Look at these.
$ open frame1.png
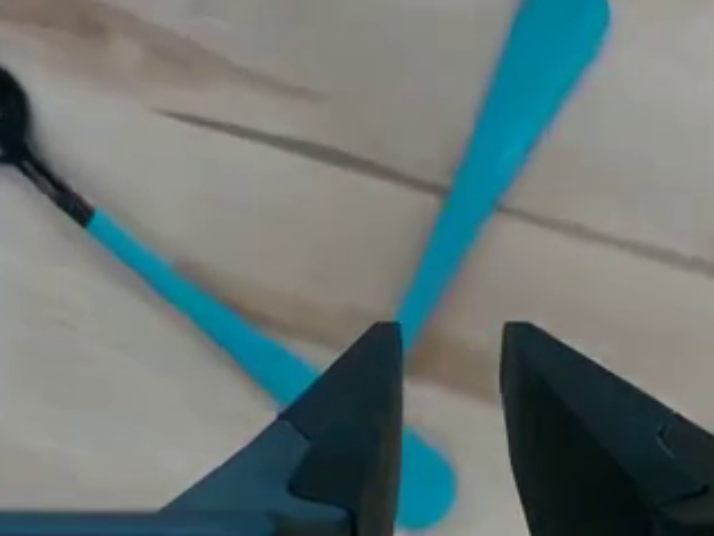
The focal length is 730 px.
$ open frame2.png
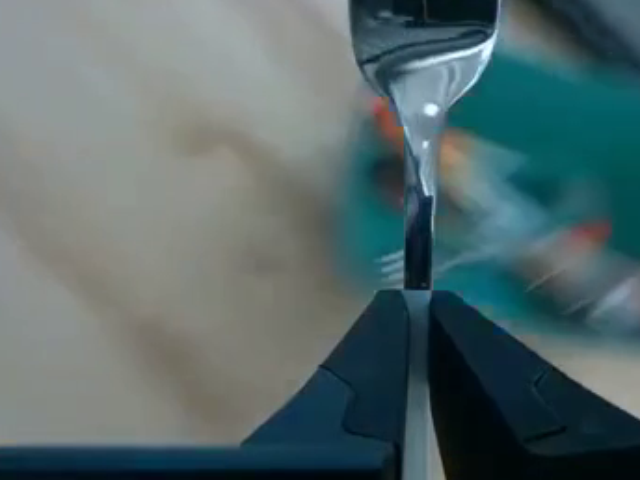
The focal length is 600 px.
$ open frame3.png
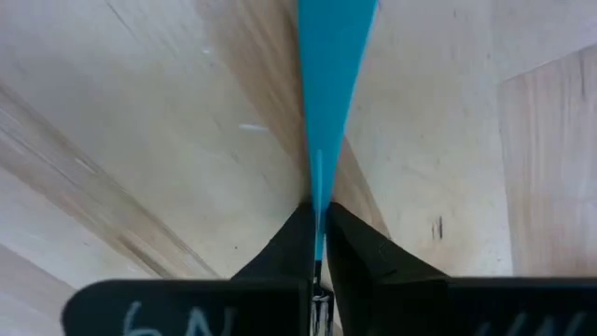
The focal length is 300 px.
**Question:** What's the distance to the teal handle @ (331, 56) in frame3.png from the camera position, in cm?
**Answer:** The teal handle @ (331, 56) in frame3.png sits about 7cm away.

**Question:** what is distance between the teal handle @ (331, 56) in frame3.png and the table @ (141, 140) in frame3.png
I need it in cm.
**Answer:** The distance is about 5cm.

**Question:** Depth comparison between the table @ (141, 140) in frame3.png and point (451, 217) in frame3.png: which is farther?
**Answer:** Point (451, 217) in frame3.png, by depth.

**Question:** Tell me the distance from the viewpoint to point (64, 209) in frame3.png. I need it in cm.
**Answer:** 9cm.

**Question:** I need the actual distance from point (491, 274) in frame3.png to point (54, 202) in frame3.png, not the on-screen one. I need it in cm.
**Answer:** Roughly 17cm in a straight line.

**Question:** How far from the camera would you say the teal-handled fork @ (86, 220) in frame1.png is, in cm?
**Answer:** I'd estimate 19cm.

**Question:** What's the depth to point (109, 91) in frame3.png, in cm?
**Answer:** About 7cm from the camera.

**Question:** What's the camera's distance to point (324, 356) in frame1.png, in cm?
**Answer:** 18cm or so.

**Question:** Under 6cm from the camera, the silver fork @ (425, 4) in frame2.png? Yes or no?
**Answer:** no

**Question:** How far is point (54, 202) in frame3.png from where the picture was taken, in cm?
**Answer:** I'd estimate 9cm.

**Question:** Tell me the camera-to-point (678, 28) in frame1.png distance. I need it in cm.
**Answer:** It's about 16cm away.

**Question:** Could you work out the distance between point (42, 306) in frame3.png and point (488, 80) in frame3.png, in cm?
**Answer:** Around 17cm, point to point.

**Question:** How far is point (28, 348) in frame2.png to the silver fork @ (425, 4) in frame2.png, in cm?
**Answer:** Just about 26cm.

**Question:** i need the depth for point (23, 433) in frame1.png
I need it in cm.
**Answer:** 20cm or so.

